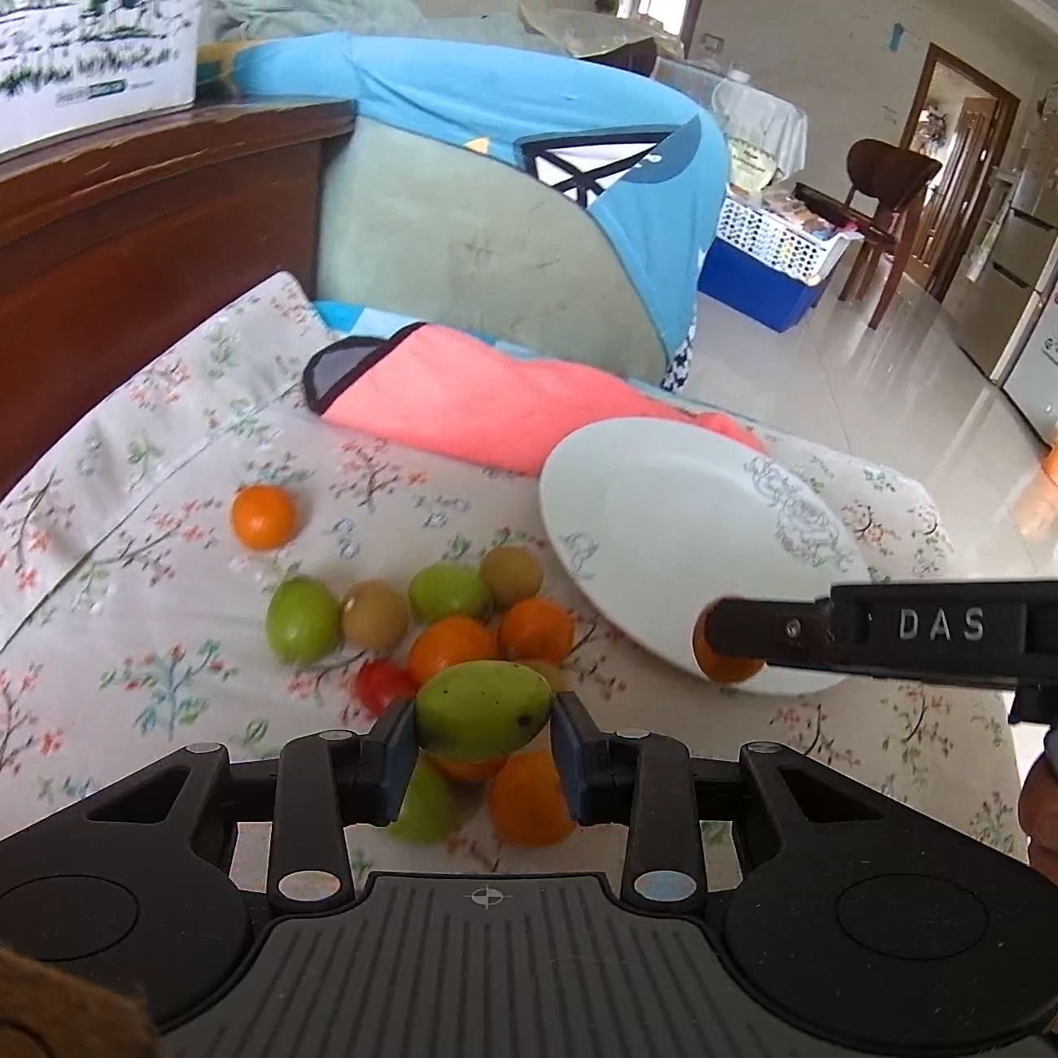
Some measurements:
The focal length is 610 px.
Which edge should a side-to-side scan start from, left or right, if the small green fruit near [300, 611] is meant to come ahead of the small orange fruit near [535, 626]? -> left
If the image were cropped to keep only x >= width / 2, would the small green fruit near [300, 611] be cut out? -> yes
